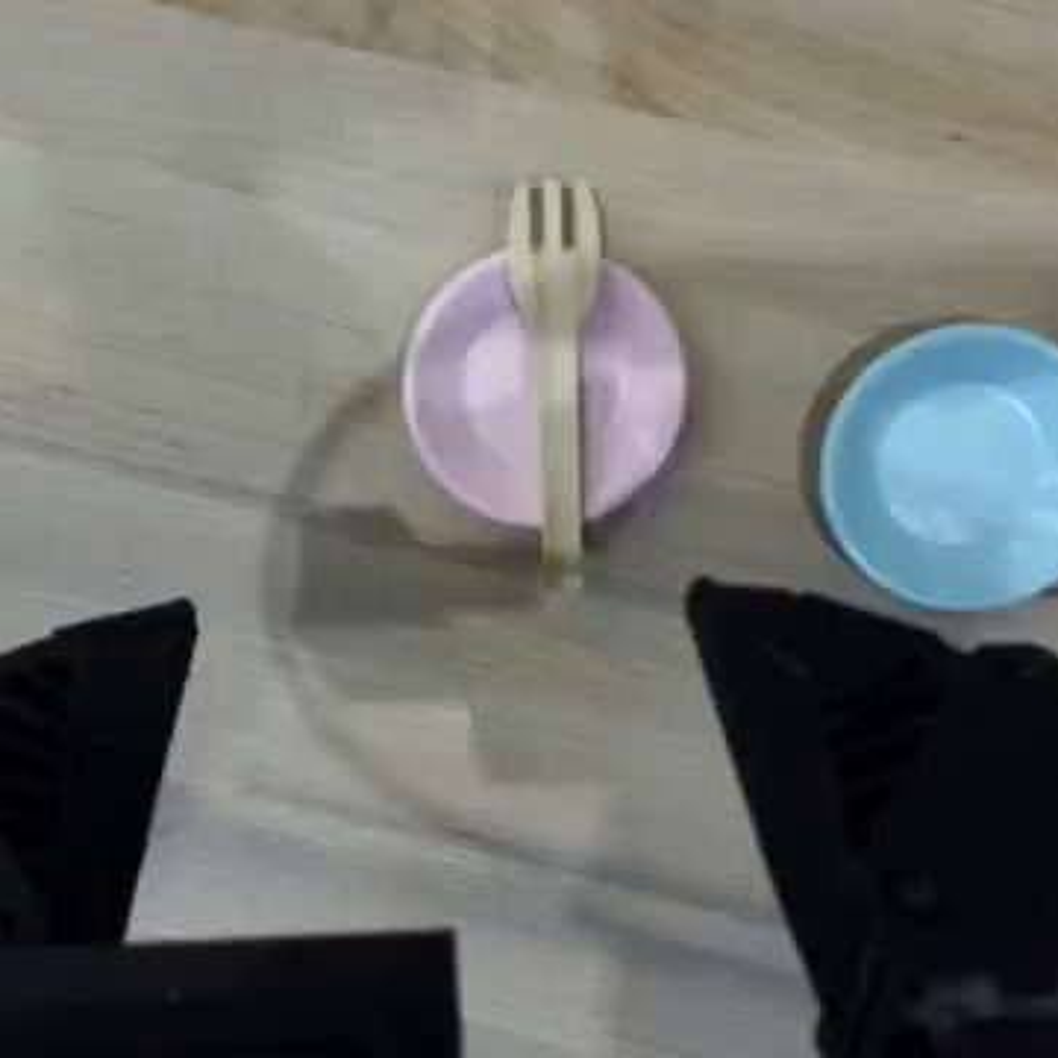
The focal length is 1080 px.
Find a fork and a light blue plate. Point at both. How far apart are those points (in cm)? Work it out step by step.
Fork: pixel (553, 245), depth ≈ 29.2 cm
Light blue plate: pixel (971, 430), depth ≈ 29.8 cm
Difference across the image ≈ 12.7 cm
Depth difference = 29.8 − 29.2 = 0.6 cm
Distance = √(difference across the image² + depth difference²) = √(12.7² + 0.6²) = 12.7 cm
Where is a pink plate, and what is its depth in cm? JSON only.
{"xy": [468, 401], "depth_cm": 31.0}
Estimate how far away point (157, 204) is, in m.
0.316
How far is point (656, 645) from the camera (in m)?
0.321
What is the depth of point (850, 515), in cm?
30.0
